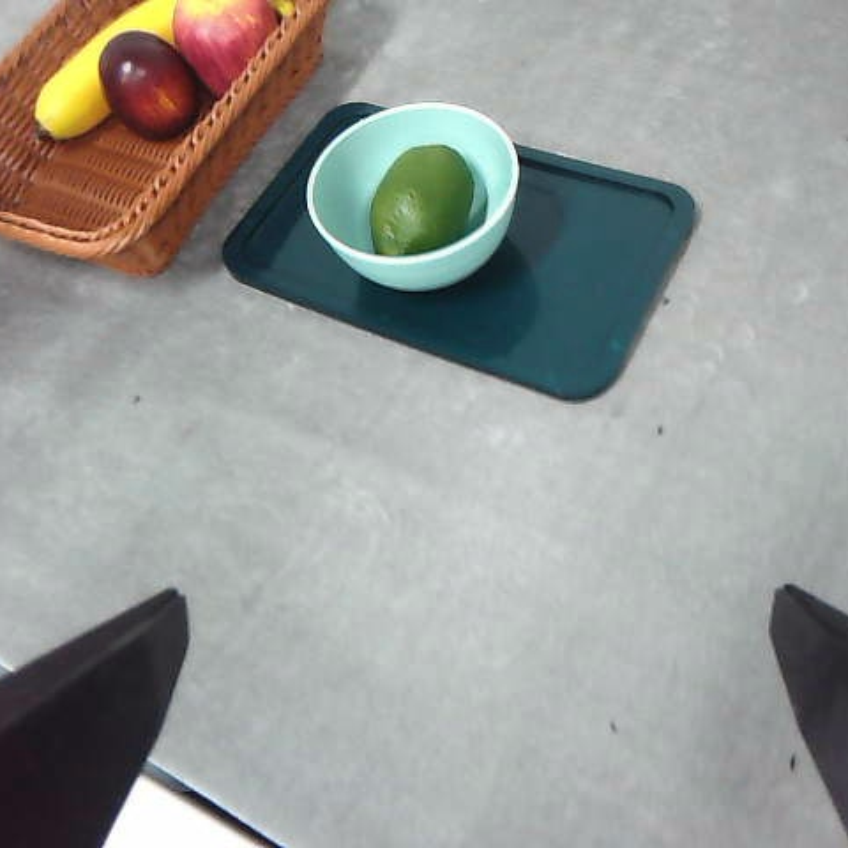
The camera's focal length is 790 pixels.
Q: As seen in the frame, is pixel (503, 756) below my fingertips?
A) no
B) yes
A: B
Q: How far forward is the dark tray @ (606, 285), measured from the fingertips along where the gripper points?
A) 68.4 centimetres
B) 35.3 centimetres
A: B
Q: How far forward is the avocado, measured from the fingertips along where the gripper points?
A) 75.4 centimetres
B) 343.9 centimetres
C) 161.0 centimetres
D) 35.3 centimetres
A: D
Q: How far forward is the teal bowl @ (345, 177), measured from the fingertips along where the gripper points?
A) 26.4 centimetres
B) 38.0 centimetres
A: B
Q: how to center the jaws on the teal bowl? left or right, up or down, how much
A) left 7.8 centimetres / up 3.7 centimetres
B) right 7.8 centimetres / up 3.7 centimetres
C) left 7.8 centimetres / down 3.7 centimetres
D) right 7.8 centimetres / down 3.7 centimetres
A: A
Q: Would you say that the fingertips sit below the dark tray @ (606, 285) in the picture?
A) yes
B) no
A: A
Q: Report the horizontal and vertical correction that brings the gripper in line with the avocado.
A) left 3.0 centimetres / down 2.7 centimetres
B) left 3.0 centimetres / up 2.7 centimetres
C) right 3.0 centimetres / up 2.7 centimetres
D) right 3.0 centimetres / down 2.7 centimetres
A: B
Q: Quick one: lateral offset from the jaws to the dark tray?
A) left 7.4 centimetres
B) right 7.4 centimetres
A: B
